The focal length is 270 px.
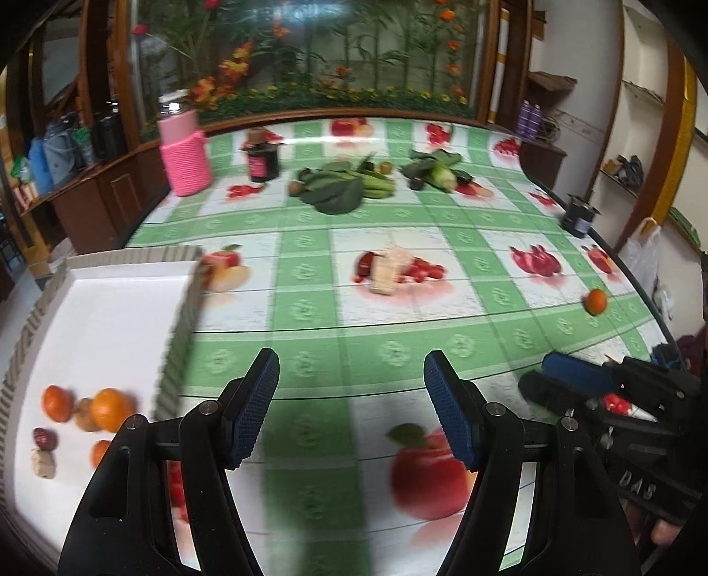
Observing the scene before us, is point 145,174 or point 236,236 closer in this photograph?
point 236,236

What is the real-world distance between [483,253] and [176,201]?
48.6 centimetres

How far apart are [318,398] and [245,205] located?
0.981ft

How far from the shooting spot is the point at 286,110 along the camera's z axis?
3.401 feet

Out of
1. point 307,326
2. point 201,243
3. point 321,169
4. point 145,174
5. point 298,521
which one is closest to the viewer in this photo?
point 298,521

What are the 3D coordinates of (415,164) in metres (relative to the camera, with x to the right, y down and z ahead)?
(0.109, -0.212, 0.419)

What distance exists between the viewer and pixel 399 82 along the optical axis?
3.463ft

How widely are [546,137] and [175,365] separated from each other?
74.81 inches

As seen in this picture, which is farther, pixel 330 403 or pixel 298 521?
pixel 330 403

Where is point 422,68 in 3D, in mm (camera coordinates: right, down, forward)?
(367, -1127, 1018)

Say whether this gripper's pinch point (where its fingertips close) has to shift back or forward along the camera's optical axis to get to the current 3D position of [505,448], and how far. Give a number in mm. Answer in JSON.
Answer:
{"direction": "back", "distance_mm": 74}

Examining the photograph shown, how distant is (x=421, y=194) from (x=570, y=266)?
0.841ft

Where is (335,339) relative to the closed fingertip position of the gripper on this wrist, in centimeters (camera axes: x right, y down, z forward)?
(-1.2, 0.5, 8.3)

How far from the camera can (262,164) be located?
0.398 meters

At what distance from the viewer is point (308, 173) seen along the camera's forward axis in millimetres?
414

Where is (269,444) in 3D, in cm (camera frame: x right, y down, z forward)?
(-5.3, 10.0, 15.0)

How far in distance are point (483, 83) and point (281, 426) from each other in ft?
5.366

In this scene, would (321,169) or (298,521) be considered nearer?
(298,521)

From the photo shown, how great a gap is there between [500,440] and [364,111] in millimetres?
1306

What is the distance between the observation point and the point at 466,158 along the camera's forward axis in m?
0.537

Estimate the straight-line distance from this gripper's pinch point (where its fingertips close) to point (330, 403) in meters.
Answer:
0.063

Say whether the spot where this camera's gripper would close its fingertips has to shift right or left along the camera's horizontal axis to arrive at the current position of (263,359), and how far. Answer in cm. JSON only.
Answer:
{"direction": "left", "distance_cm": 3.6}

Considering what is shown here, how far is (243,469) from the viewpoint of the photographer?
13.5 centimetres

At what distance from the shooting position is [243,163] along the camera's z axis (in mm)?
492

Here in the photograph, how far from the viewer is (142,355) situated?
0.593ft

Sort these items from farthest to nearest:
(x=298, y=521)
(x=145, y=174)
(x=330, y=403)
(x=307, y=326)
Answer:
(x=145, y=174) > (x=307, y=326) > (x=330, y=403) > (x=298, y=521)

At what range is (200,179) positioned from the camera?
0.392 metres
